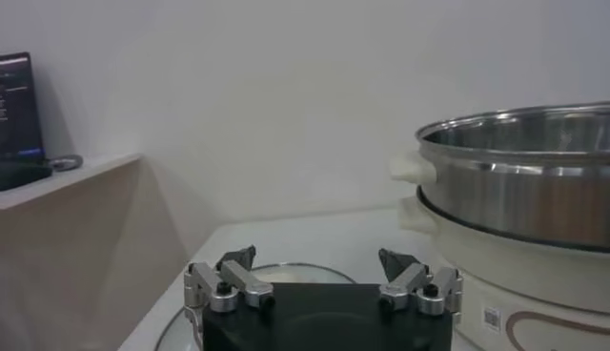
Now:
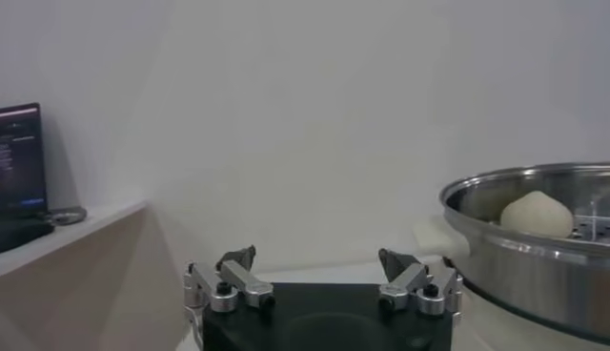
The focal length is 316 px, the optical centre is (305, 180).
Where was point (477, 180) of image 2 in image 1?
[455, 123]
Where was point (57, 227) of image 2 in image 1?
[54, 172]
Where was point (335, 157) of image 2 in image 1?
[325, 110]
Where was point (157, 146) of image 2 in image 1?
[150, 98]
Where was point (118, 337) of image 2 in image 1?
[119, 283]
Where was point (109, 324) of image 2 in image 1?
[109, 271]
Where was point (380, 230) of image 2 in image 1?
[367, 181]
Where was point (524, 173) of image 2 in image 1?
[499, 117]
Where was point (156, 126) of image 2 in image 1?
[148, 77]
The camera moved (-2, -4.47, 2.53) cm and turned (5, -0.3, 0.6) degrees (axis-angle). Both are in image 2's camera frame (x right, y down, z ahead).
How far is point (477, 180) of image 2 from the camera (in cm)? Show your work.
In image 1: (455, 123)
Lens distortion: small
Corrected for the turn = (455, 123) rotated by (-5, 0.3, -0.6) degrees = (455, 149)
Disparity in y = 149 - 180 = -31 px
Pixels from centre = 149 - 180 = -31 px
Depth = (focal length × move down - pixels from centre × move ahead) / disparity = (316 × (-4.47) - (-31) × 2.53) / (-31) = (-1412.52 - (-78.43)) / (-31) = -1334.09 / (-31) = 43.0 cm
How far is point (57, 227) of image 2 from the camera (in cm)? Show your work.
In image 1: (54, 172)
Lens distortion: small
Corrected for the turn = (54, 172) rotated by (-5, 0.3, -0.6) degrees = (56, 202)
Disparity in y = 202 - 227 = -25 px
Pixels from centre = 202 - 180 = 22 px
Depth = (focal length × move down - pixels from centre × move ahead) / disparity = (316 × (-4.47) - 22 × 2.53) / (-25) = (-1412.52 - 55.66) / (-25) = -1468.18 / (-25) = 58.7 cm
